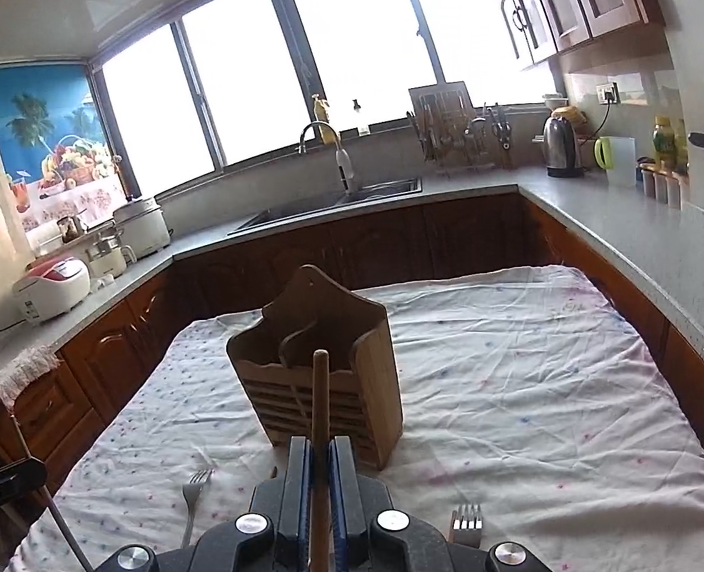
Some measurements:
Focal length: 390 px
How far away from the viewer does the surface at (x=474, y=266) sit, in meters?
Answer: 1.40 m
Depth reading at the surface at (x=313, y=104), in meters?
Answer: 1.87 m
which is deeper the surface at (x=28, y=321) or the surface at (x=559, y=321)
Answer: The surface at (x=28, y=321)
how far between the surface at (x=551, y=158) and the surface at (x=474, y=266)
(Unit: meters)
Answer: 0.53 m
